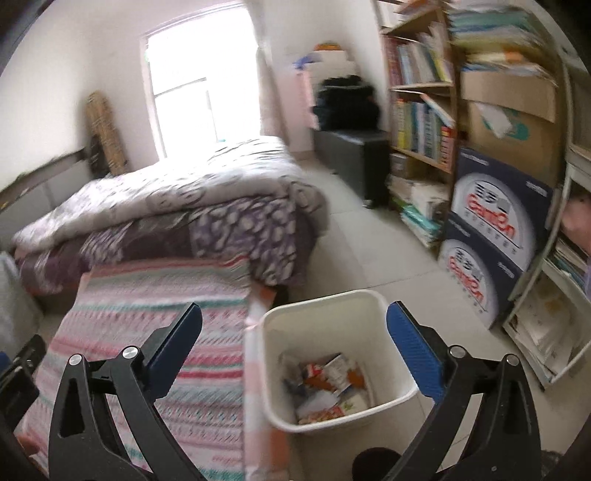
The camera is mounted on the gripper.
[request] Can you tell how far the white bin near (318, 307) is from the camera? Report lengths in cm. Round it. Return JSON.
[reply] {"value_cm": 40}
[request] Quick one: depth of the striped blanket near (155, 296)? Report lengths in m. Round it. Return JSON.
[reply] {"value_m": 0.44}
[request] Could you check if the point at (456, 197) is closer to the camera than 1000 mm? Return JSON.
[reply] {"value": true}
